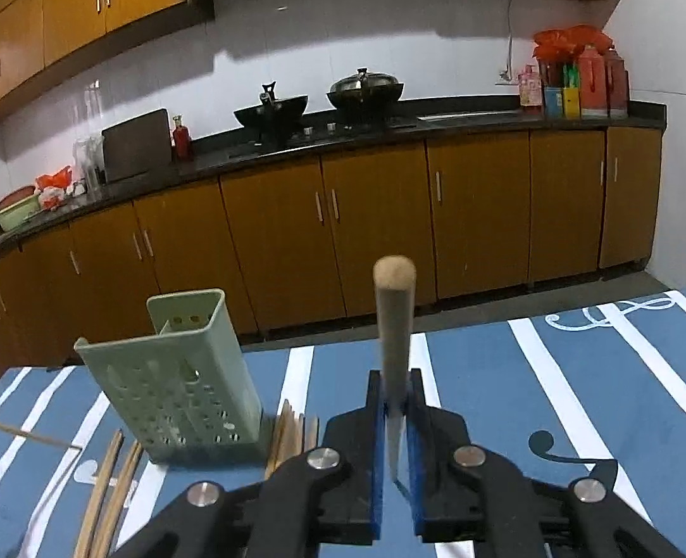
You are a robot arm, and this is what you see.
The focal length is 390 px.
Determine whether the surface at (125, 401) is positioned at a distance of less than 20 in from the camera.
Yes.
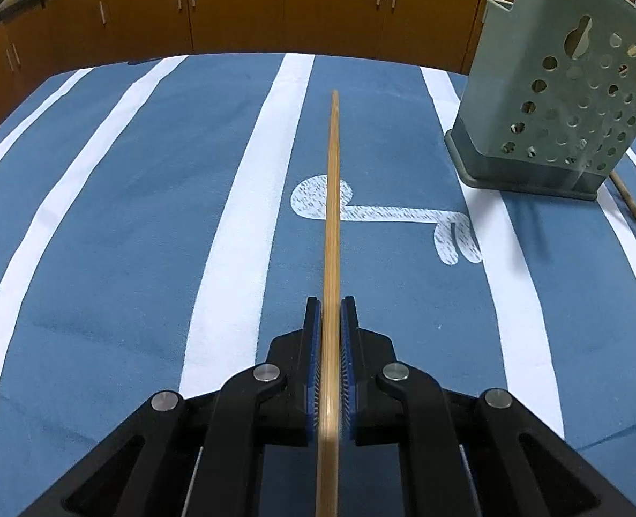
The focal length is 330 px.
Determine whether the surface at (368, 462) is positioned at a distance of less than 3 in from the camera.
No.
